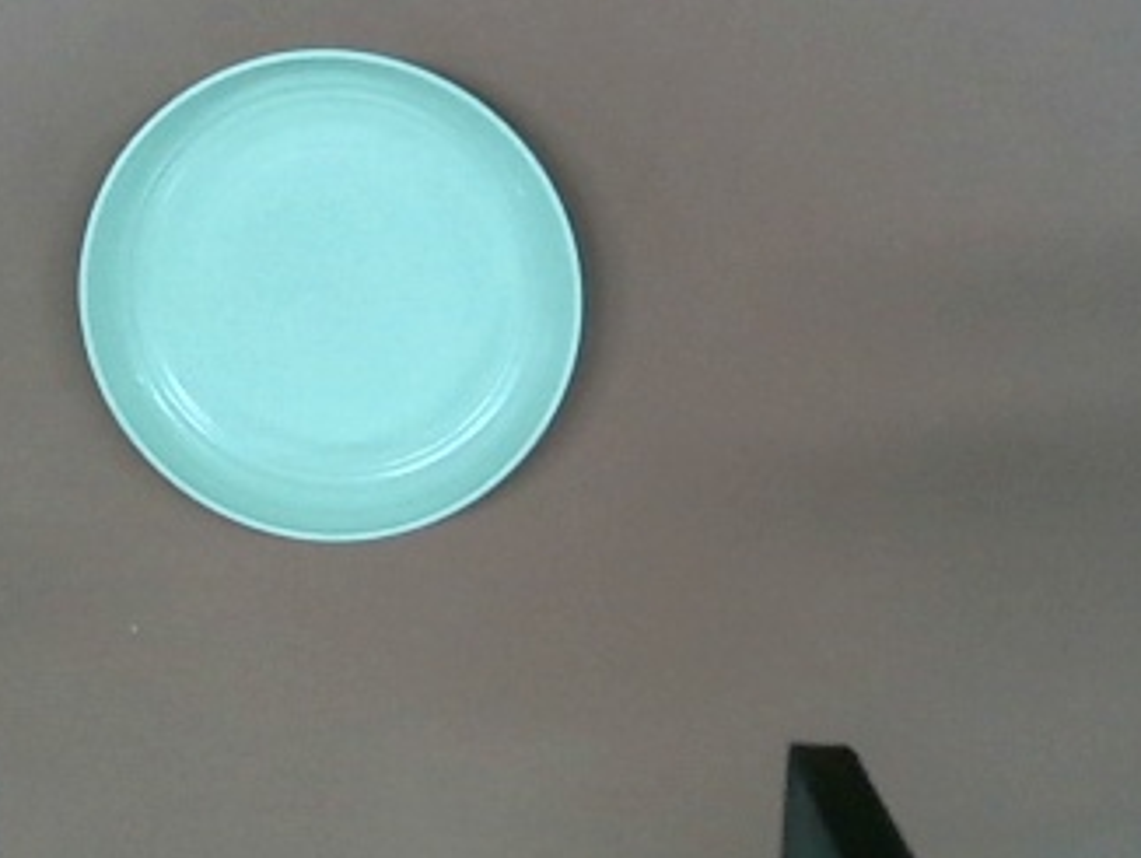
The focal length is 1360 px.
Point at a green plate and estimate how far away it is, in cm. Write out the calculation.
Location: (330, 295)
Endpoints: (78, 295), (582, 295)
Size in the image = 582 − 78 = 504 px
Real size ≈ 20.0 cm
Depth = focal length × real size ÷ size in the image = 1360 × 20.0 ÷ 504 = 54.0 cm
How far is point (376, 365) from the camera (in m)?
0.559
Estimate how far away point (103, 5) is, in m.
0.537
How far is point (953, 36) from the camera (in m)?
0.533
